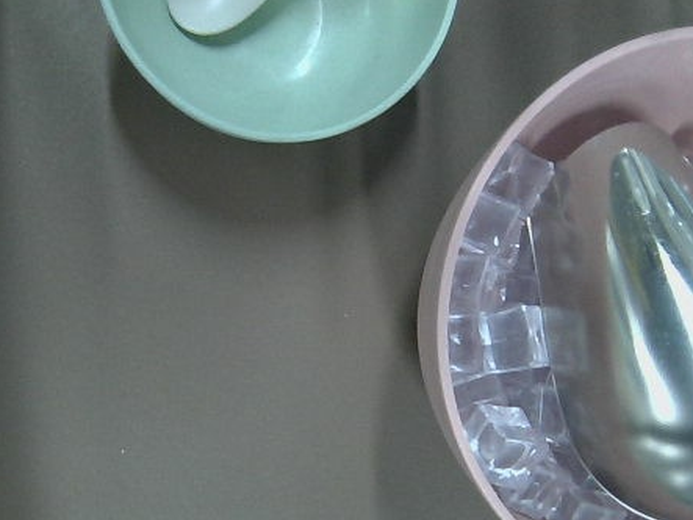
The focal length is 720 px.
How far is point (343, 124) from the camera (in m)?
0.26
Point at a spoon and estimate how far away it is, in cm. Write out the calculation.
Position in the image: (639, 257)
Opposite edges: (638, 124), (638, 511)
Span in pixels = 511 - 124 = 387 px
Real span ≈ 14.1 cm
Distance = focal length · real span / span in pixels = 720 · 14.1 / 387 = 26.2 cm
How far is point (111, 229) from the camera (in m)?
0.31
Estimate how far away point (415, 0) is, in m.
0.28
